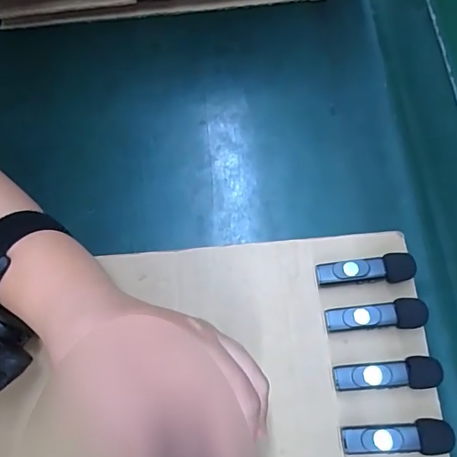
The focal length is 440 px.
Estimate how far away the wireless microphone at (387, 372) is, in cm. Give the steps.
Opposite edges: (333, 375), (443, 371)
Actual span parallel to the image plane ≈ 7.0 cm
Span in the image = √((443 − 333)² + (375 − 371)²) = 110 px
Depth = focal length × actual span / span in the image = 440 × 7.0 / 110 = 28.0 cm
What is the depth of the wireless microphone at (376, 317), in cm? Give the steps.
Opposite edges: (324, 317), (428, 312)
Actual span parallel to the image plane ≈ 6.9 cm
Span in the image = √((428 − 324)² + (317 − 312)²) = 104 px
Depth = focal length × actual span / span in the image = 440 × 6.9 / 104 = 29.2 cm
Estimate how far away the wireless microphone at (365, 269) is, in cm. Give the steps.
Opposite edges: (316, 276), (416, 265)
Actual span parallel to the image plane ≈ 6.9 cm
Span in the image = √((416 − 316)² + (276 − 265)²) = 101 px
Depth = focal length × actual span / span in the image = 440 × 6.9 / 101 = 30.1 cm
